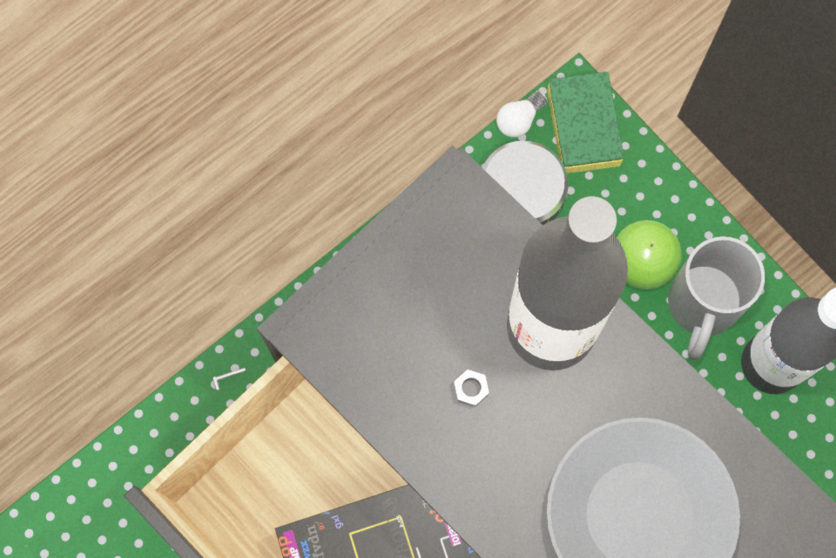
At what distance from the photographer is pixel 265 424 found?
4.203ft

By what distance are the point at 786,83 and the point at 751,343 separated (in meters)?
0.597

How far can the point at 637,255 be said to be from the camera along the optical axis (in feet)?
4.192

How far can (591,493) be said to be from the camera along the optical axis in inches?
43.94

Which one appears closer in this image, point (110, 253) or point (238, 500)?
point (238, 500)

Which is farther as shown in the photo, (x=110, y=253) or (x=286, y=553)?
(x=110, y=253)

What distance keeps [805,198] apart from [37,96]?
3.826 ft

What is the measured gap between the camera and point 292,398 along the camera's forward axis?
1287 millimetres

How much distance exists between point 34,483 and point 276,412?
83.4 centimetres

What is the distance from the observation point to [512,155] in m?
1.327

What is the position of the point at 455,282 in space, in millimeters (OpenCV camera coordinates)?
(31, 3, 1166)

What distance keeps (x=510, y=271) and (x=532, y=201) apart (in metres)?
0.165

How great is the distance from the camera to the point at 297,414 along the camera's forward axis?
1.283 meters

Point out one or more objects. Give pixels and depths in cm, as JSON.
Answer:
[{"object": "sponge", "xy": [585, 122], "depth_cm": 134.5}, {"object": "hex key", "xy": [225, 376], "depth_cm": 130.7}]

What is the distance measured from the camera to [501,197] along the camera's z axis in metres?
1.185

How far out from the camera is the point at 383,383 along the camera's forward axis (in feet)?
3.755

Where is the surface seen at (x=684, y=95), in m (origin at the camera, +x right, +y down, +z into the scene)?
(0.412, -0.283, 2.126)

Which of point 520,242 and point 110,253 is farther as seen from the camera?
point 110,253
